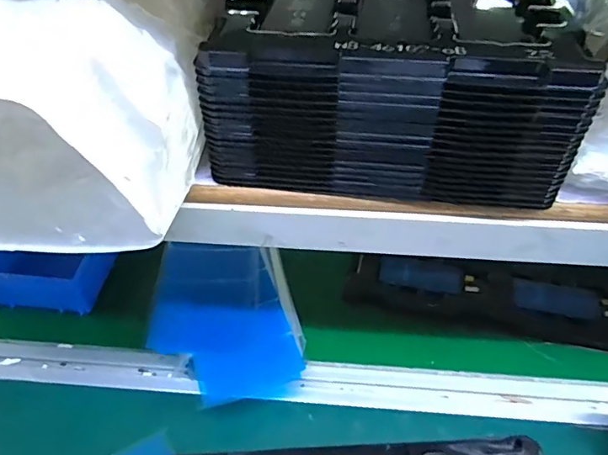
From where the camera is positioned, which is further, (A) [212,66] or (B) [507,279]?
(B) [507,279]

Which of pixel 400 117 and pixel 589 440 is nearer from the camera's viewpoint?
pixel 400 117

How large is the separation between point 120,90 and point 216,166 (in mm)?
94

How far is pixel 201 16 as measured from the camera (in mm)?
335

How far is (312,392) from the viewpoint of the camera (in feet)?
1.62

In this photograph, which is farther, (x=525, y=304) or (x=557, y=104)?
(x=525, y=304)

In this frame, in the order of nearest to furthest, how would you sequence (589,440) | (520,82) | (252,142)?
1. (520,82)
2. (252,142)
3. (589,440)

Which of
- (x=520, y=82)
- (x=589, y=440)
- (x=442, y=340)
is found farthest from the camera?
(x=442, y=340)

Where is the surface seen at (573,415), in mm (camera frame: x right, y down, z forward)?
(254, 178, 484)

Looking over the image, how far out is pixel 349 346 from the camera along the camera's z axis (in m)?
0.54

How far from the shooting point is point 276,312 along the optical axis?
50.6 cm

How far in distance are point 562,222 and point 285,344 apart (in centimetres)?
26.2

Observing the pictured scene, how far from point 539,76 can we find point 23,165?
0.31 metres

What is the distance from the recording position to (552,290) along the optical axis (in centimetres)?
56.5

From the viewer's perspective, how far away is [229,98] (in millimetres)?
313

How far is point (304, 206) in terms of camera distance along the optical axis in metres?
0.36

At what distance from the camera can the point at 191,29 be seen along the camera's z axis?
32.1cm

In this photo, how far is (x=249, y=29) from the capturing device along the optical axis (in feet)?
1.02

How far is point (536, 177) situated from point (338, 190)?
128 mm

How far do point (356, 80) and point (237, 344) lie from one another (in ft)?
0.94

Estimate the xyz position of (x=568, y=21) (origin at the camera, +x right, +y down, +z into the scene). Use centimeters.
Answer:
(16.3, -12.7, 31.5)

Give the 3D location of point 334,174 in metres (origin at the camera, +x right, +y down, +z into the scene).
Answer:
(0.021, -0.036, 0.344)

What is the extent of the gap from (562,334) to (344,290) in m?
0.23
